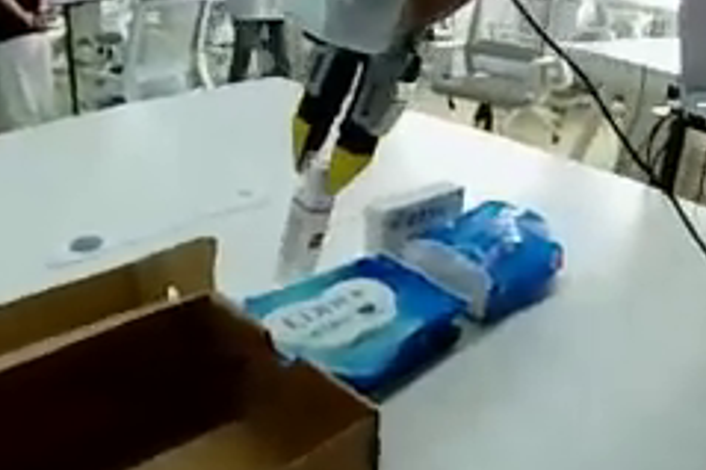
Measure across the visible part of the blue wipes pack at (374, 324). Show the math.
Actual span: about 13.0 cm
Edges: (292, 283), (437, 356)
Apparent span = sqrt((437 - 292)^2 + (356 - 283)^2) = 162 px
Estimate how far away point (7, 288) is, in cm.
57.5
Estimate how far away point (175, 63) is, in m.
2.74
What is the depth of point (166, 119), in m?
1.12
